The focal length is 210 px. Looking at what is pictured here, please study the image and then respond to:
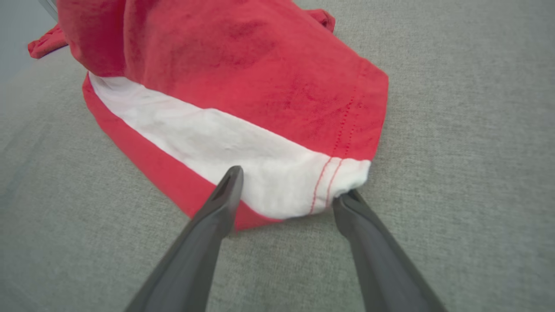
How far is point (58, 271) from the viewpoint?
12.7 centimetres

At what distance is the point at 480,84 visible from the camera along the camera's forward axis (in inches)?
5.11

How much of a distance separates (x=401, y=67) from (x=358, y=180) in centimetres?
11.1

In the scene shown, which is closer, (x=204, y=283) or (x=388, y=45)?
(x=204, y=283)

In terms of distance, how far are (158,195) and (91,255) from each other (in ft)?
0.18

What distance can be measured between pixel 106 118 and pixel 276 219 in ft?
0.55

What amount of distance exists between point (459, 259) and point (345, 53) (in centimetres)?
11.3

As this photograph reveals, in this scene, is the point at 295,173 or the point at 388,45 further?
the point at 388,45

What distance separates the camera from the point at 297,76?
0.11m

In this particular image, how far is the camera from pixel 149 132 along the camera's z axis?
14.8cm

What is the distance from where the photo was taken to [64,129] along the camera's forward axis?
198mm

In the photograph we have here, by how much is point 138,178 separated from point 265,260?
104 millimetres

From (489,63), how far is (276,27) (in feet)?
0.48

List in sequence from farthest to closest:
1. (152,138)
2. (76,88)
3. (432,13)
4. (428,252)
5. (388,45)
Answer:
(76,88)
(432,13)
(388,45)
(152,138)
(428,252)

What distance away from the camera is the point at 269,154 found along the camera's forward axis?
4.22 inches

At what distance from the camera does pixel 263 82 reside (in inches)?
4.45

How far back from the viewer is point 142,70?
0.558 feet

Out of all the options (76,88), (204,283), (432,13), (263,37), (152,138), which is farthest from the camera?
(76,88)

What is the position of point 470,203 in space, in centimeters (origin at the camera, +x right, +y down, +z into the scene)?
(8.9, 2.2, 9.6)

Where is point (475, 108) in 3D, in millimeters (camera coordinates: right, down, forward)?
(116, -27, 121)

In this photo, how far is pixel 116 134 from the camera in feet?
0.53

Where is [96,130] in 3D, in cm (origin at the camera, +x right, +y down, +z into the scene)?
(-15.9, -2.2, 18.3)

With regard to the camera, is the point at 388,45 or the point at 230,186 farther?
the point at 388,45
